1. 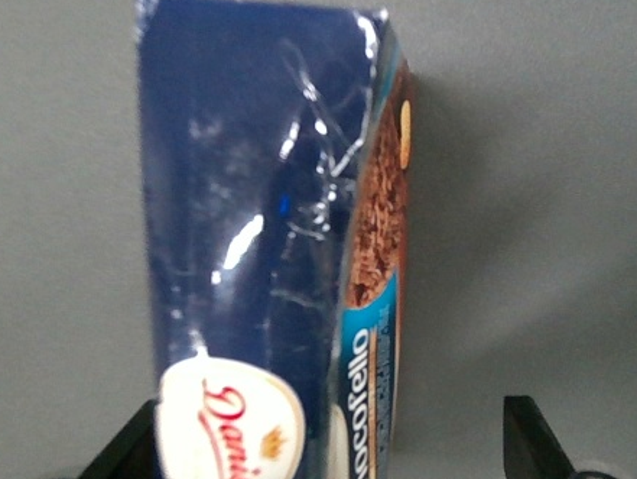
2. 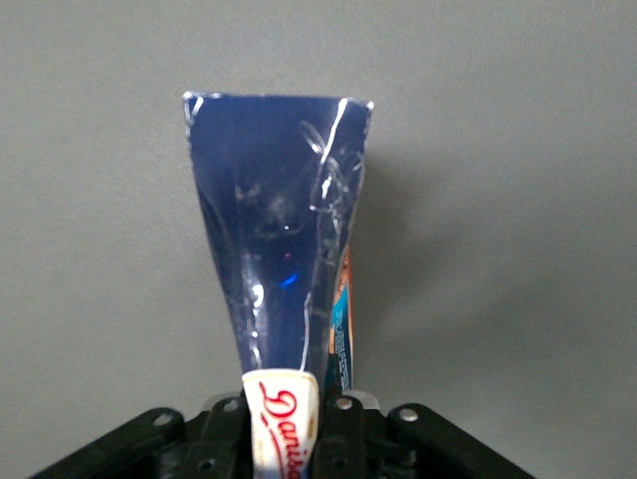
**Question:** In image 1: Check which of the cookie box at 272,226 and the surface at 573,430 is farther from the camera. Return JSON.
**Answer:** {"answer": "surface at 573,430"}

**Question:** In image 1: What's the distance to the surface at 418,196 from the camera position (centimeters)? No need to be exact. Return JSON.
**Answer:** {"answer_cm": 21}

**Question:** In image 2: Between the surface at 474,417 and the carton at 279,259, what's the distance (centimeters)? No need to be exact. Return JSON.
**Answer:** {"answer_cm": 25}

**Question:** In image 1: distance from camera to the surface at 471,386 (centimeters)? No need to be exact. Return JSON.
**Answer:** {"answer_cm": 22}

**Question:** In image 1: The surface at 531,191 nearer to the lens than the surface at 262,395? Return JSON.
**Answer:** {"answer": false}

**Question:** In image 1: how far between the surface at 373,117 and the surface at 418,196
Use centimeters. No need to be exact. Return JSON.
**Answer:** {"answer_cm": 11}

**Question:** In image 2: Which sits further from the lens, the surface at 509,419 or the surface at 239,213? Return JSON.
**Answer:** {"answer": "surface at 509,419"}

